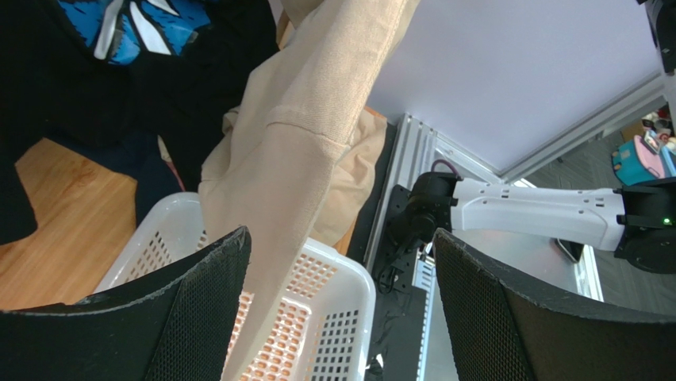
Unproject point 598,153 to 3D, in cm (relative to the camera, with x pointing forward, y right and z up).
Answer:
(326.0, 245.4, 38.6)

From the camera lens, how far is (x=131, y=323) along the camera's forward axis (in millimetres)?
67

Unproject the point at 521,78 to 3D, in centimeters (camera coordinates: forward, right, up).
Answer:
(64.4, 33.7, 21.9)

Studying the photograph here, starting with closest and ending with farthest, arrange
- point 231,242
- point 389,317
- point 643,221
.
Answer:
point 231,242 < point 643,221 < point 389,317

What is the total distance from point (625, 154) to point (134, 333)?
423.0cm

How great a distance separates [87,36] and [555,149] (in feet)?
2.641

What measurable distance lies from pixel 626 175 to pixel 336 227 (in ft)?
12.357

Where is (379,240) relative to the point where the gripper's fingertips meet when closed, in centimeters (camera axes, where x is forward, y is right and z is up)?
(42.8, 6.2, -6.0)

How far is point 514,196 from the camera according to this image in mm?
455

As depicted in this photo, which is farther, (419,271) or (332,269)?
(419,271)

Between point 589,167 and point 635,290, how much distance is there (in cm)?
113.9

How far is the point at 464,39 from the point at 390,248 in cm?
40.1

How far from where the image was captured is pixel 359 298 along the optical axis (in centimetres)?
41.2

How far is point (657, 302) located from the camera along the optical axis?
7.886 ft

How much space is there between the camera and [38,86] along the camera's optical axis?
0.283 metres

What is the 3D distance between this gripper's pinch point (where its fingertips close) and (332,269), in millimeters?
281

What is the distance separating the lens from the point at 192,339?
0.094 m

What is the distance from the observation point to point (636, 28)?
53.5cm

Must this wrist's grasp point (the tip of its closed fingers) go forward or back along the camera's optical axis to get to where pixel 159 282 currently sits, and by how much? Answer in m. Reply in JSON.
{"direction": "back", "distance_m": 0.062}

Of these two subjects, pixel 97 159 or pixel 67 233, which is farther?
pixel 97 159

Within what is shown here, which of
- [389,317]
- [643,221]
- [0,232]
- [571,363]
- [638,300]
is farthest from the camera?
[638,300]

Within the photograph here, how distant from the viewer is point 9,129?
0.297m

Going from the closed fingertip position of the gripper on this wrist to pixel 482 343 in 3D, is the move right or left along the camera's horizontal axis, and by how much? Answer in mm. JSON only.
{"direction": "right", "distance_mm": 41}

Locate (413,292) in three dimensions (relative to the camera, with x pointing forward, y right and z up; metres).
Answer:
(0.560, 0.115, -0.162)

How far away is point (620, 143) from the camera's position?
143.00 inches

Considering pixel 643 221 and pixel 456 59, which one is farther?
pixel 456 59

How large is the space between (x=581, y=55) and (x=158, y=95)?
2.182 ft
